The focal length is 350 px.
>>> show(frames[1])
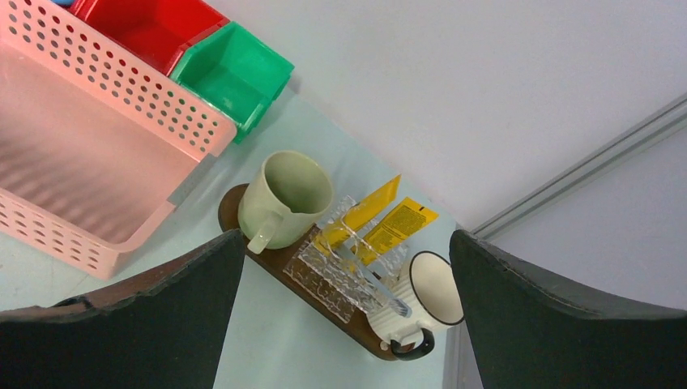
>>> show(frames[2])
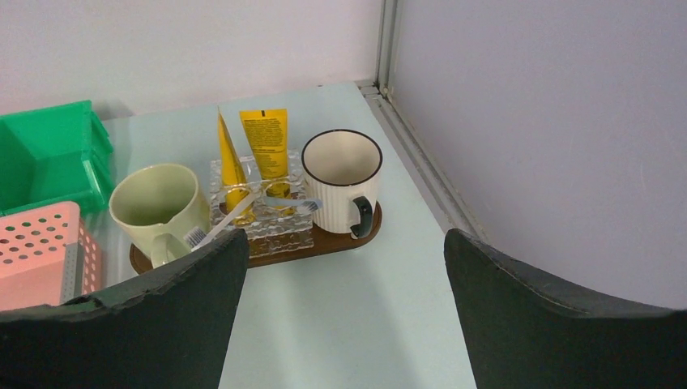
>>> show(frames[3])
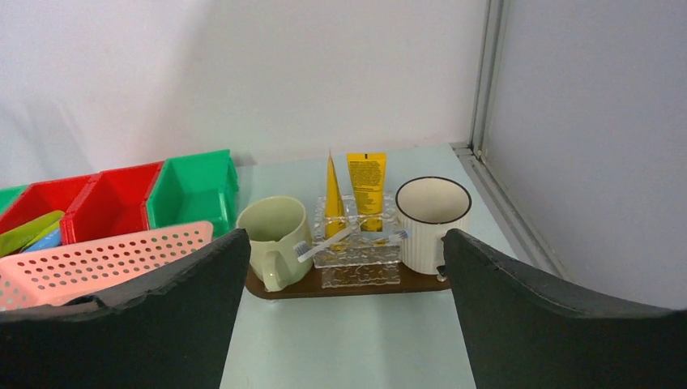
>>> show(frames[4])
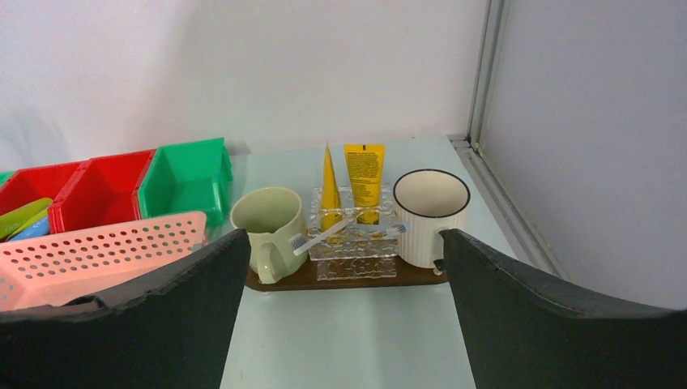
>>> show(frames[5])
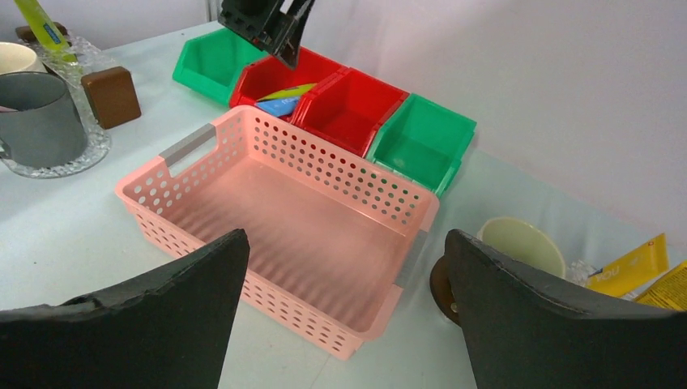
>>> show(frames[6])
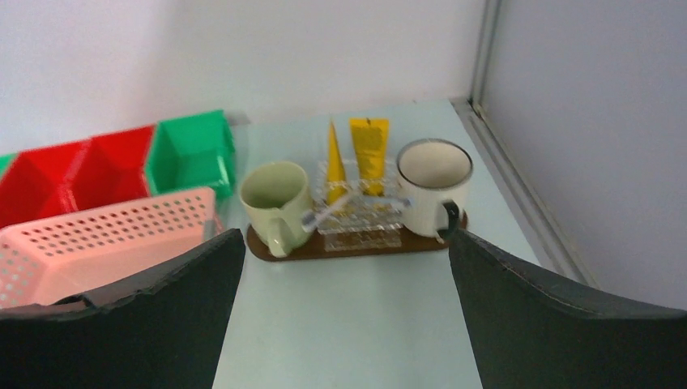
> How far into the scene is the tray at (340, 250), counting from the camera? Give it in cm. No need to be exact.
46 cm.
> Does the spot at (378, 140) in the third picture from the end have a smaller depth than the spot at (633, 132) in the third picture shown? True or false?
False.
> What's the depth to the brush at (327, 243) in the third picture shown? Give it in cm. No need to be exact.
39 cm.
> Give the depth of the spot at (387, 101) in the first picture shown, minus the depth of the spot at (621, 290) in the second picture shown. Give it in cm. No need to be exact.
33 cm.
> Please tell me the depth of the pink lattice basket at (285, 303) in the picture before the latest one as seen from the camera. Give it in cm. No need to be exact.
32 cm.
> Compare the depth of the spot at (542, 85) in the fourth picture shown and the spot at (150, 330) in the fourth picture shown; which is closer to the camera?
The spot at (150, 330) in the fourth picture shown.
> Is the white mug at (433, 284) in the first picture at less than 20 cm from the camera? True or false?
False.
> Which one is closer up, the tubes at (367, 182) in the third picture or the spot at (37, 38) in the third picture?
The tubes at (367, 182) in the third picture.
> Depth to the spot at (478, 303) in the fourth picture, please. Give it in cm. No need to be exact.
11 cm.
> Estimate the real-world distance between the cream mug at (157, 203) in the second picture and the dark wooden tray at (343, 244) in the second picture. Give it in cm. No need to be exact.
22 cm.
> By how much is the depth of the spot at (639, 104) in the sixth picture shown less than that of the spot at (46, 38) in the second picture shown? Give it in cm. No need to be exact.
17 cm.
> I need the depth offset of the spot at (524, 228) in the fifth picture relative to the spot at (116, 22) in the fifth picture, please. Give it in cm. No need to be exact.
-33 cm.
